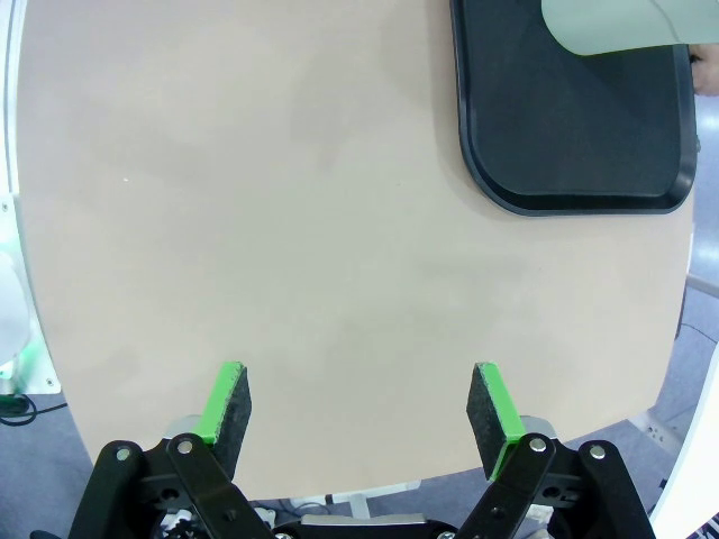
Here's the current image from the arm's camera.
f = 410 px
**Question:** What's the camera-distance offset of the spot at pixel column 135, row 151 beyond the tumbler at column 612, row 24, in centimeters? Reply in plain English.
**Answer:** By about 5.2 centimetres.

**Question:** What's the camera-distance offset of the spot at pixel column 49, row 441 beyond the spot at pixel column 611, row 32, in centimeters? Reply in plain English.
**Answer:** By about 100.4 centimetres.

**Question:** What's the camera-distance offset of the spot at pixel column 544, row 347 beyond the spot at pixel column 237, row 152, in centimeters? Reply in plain English.
**Answer:** By about 7.8 centimetres.

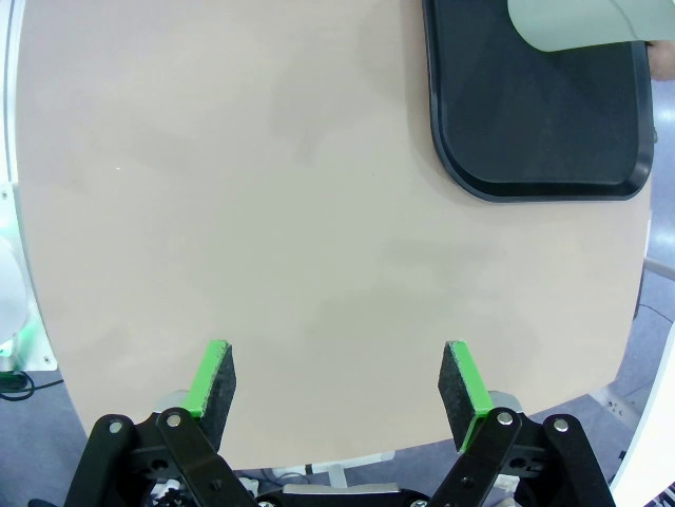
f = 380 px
**Question:** What's the camera-distance offset of the spot at pixel column 434, row 304 beyond the counter at column 264, row 211, in centimeters? Reply in plain English.
**Answer:** By about 4.1 centimetres.

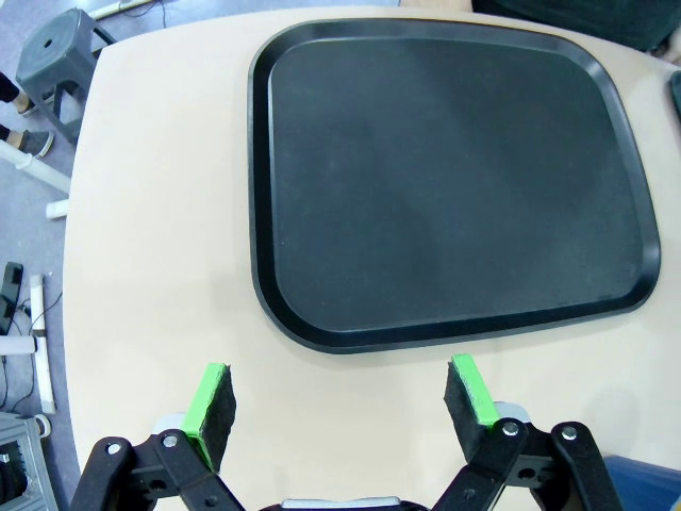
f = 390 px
**Question:** What's the camera-distance offset of the tray at column 447, row 181 beyond the spot at pixel column 135, row 471, in centimeters? Reply in plain English.
**Answer:** By about 18.8 centimetres.

